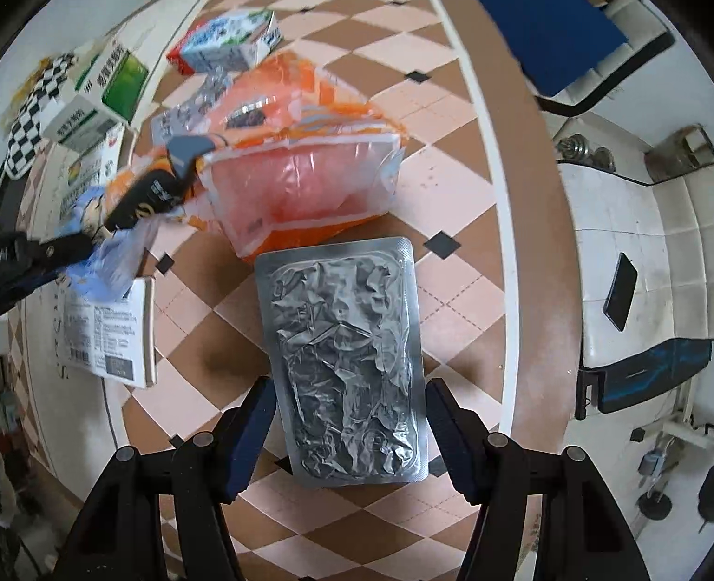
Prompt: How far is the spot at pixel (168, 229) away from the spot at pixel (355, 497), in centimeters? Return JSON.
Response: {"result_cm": 20.5}

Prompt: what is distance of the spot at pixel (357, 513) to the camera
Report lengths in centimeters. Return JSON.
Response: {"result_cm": 13.5}

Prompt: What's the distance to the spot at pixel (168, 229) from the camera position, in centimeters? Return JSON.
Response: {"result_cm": 15.8}

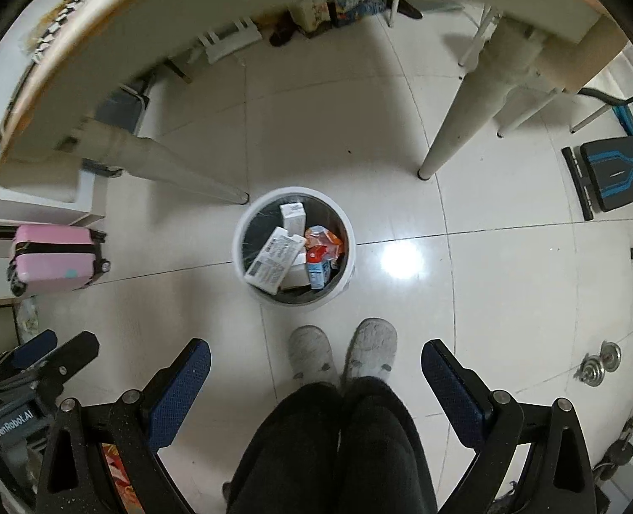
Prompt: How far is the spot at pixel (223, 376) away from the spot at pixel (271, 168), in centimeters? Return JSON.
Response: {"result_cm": 70.3}

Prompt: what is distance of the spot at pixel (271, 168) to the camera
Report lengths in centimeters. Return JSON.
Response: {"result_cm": 76.8}

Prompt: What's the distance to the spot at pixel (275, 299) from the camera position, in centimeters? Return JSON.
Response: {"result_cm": 51.4}

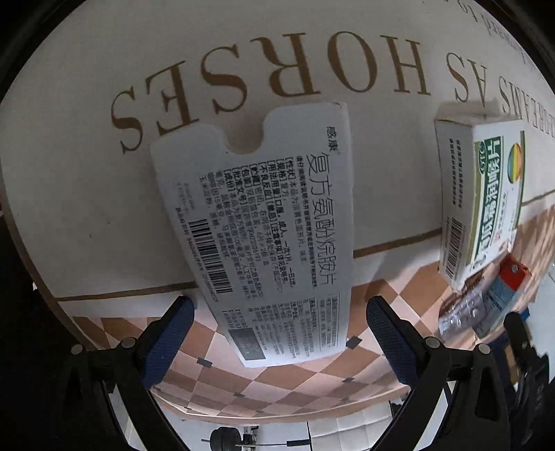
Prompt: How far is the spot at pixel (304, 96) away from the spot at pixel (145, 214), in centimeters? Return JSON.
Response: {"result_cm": 7.9}

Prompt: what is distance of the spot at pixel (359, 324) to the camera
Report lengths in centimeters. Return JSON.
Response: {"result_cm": 12.3}

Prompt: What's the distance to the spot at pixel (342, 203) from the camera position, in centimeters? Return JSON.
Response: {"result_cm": 7.4}

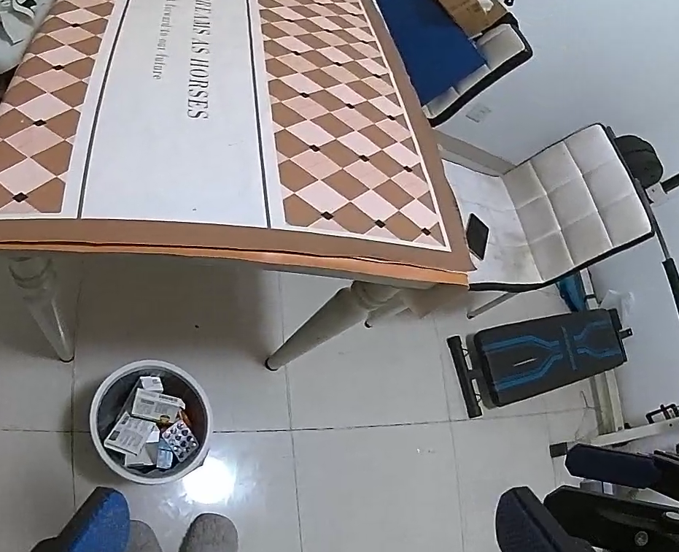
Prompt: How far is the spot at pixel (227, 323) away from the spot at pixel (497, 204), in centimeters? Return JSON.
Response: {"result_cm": 88.7}

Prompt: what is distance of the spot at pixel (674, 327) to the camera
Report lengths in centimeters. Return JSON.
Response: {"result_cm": 169.2}

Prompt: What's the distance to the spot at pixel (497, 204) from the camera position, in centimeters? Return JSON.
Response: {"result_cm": 133.8}

